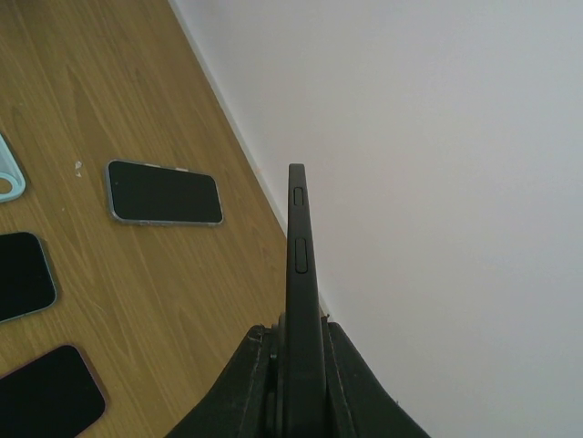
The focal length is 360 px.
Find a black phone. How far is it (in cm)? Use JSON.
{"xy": [27, 285], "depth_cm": 29.5}
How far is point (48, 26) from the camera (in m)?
0.404
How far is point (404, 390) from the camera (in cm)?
58.0
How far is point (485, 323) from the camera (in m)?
0.479
